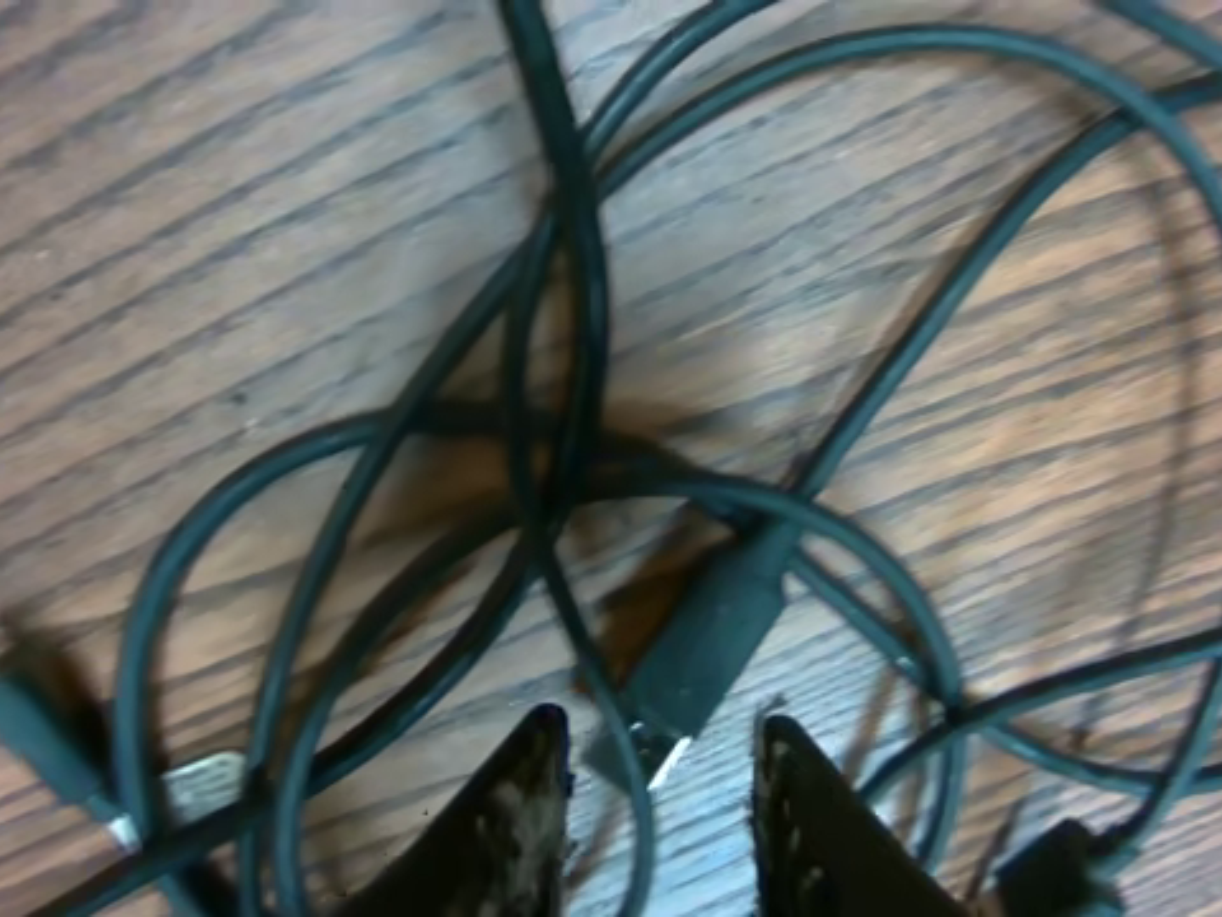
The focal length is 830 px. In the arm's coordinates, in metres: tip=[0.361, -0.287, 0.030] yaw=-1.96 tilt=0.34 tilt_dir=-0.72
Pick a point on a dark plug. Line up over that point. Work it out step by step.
Dark plug: at (711, 635)
Going straight down, the gripper lands at: (647, 665)
Error right in the picture ≈ 0.010 m
Error up in the picture ≈ 0.005 m
Picture right, in the arm's axes = (cos(yaw), sin(yaw)) = (cos(-1.96), sin(-1.96)) = (-0.379, -0.925)
Picture up, in the arm's axes = (-sin(yaw), cos(yaw)) = (0.925, -0.379)
Move = error right * picture right + error up * picture up = 0.010 * (-0.379, -0.925) + 0.005 * (0.925, -0.379) = (0.001, -0.011) m
Goal = tip + move = (0.361, -0.287) + (0.001, -0.011) = (0.362, -0.298) m
Length of the move = sqrt(0.001^2 + (-0.011)^2) = 0.011 m
Lined up to begin with (within 0.02 m)? 0.011 < 0.02, so yes
